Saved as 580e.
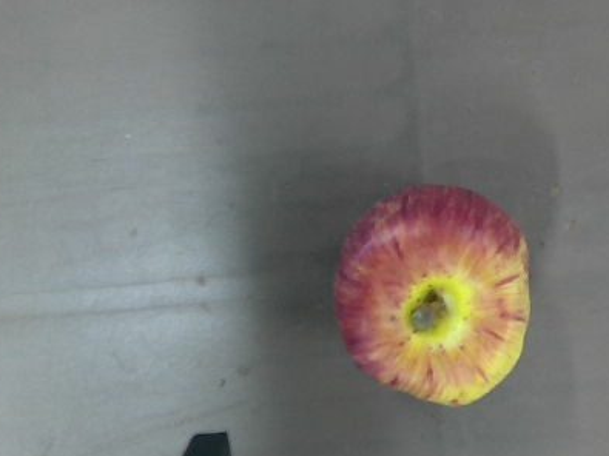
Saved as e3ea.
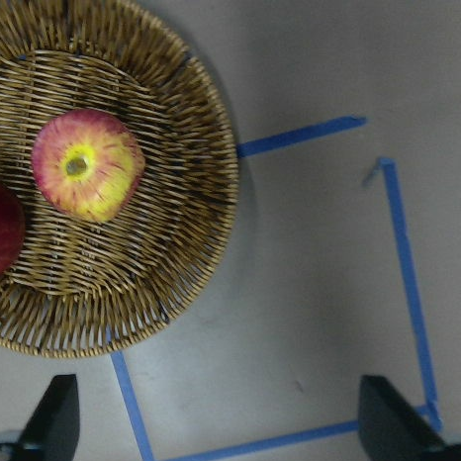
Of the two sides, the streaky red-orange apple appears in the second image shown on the left.
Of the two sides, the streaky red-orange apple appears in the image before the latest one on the right.
